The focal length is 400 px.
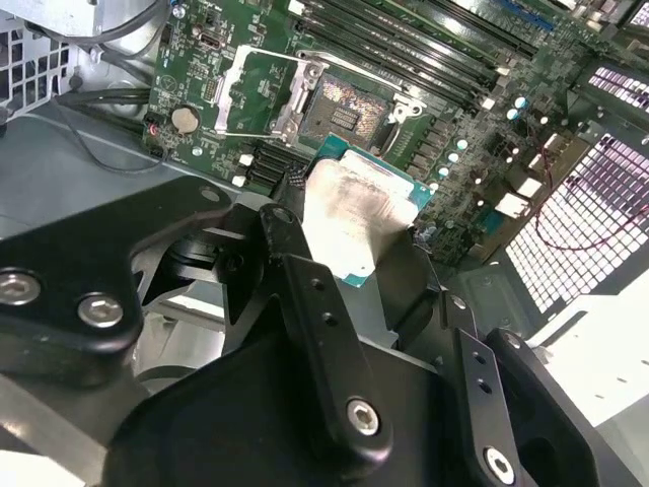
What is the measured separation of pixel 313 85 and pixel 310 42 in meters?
0.029

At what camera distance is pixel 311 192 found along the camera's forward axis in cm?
14.2

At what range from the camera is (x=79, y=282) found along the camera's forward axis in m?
0.063

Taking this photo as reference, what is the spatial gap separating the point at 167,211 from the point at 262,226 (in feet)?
0.083

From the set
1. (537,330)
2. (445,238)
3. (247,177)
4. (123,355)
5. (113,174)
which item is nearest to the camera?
(123,355)

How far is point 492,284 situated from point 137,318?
0.299 metres

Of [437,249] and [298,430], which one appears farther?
[437,249]

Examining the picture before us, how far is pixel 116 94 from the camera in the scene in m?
0.312

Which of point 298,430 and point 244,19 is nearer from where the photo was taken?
point 298,430

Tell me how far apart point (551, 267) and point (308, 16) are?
0.241m

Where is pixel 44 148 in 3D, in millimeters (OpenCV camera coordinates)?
(-198, -66, 283)

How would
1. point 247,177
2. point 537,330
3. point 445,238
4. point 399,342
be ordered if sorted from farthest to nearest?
point 445,238 → point 247,177 → point 537,330 → point 399,342

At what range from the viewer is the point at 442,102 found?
0.302 metres

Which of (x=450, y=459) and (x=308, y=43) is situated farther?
(x=308, y=43)

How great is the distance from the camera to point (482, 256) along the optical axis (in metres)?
0.354

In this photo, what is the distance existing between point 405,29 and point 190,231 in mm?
244

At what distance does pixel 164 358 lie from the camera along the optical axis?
1.280 feet

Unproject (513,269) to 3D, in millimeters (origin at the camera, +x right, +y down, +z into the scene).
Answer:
(151, 22, 318)

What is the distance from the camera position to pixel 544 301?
0.278 m

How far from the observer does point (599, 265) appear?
0.245m

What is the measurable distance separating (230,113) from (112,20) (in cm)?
10.4

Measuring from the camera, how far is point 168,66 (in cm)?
29.3

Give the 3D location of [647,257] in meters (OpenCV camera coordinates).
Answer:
(0.176, 0.008, 0.215)
